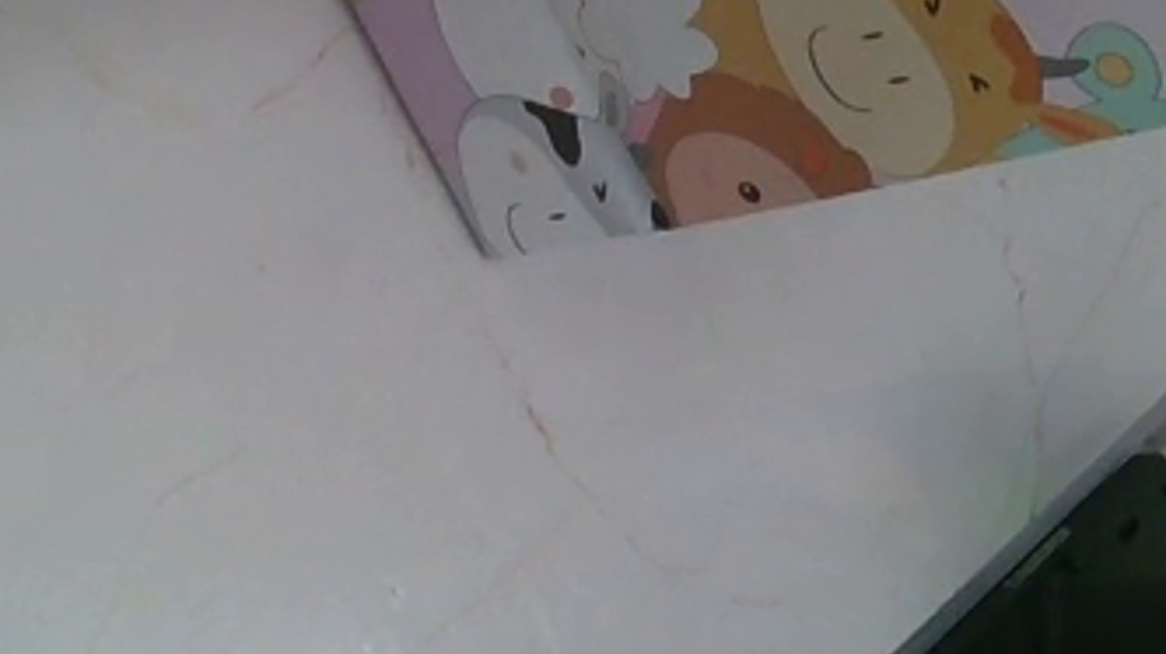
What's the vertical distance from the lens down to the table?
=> 10.7 inches
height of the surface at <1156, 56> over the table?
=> 6.8 inches
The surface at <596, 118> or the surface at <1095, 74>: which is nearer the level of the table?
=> the surface at <596, 118>
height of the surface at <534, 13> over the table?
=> 1.8 inches
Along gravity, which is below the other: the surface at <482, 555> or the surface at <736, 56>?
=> the surface at <482, 555>
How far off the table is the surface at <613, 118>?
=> 2.0 inches
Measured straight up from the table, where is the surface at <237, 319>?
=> 0.0 inches
